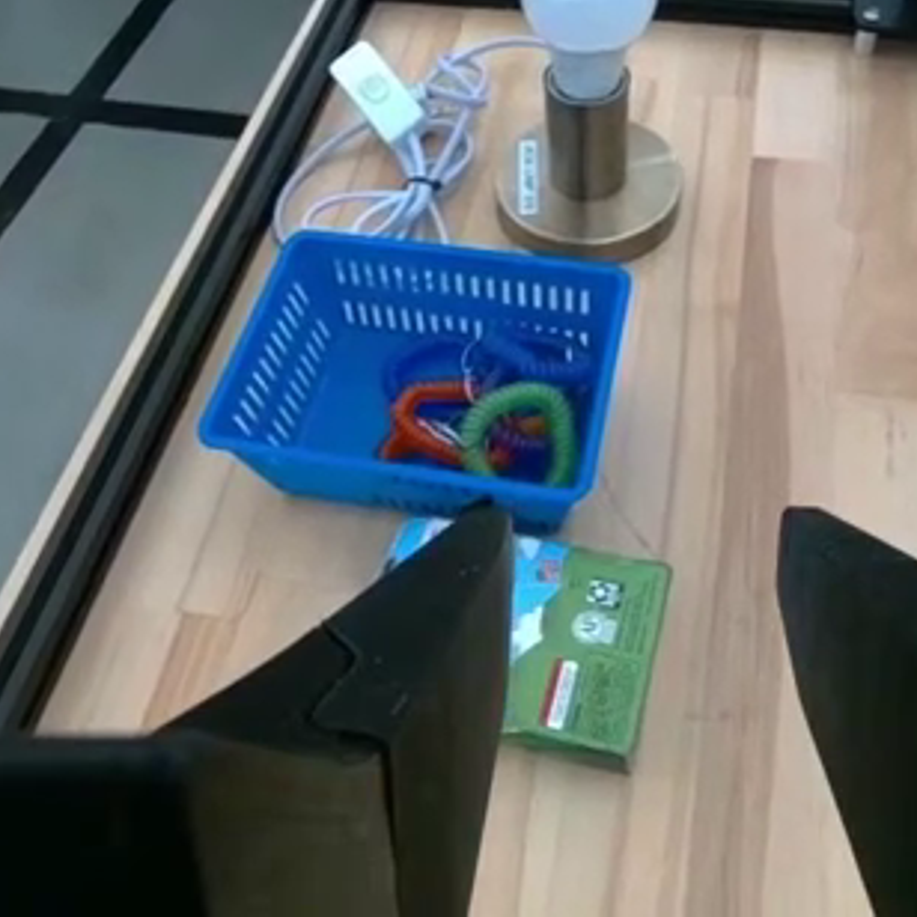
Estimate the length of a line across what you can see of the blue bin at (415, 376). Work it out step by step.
Actual span ≈ 11.7 cm
Edge pixels: (391, 508), (432, 243)
Span in the image = √((432 − 391)² + (508 − 243)²) = 268 px
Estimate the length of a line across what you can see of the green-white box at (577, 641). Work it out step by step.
Actual span ≈ 7.2 cm
Edge pixels: (558, 748), (594, 552)
Span in the image = √((594 − 558)² + (748 − 552)²) = 199 px
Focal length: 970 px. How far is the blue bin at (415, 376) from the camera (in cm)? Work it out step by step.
Depth = focal length × actual span ÷ span in the image = 970 × 11.7 ÷ 268 = 42.3 cm
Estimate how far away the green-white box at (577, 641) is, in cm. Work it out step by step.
Depth = focal length × actual span ÷ span in the image = 970 × 7.2 ÷ 199 = 35.1 cm
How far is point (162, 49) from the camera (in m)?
1.946
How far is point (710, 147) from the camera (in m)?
0.532
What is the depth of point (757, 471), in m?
0.415
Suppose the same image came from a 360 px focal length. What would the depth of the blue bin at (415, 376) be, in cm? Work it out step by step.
Depth = focal length × actual span ÷ span in the image = 360 × 11.7 ÷ 268 = 15.7 cm
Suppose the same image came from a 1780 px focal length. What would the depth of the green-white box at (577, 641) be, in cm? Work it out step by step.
Depth = focal length × actual span ÷ span in the image = 1780 × 7.2 ÷ 199 = 64.4 cm
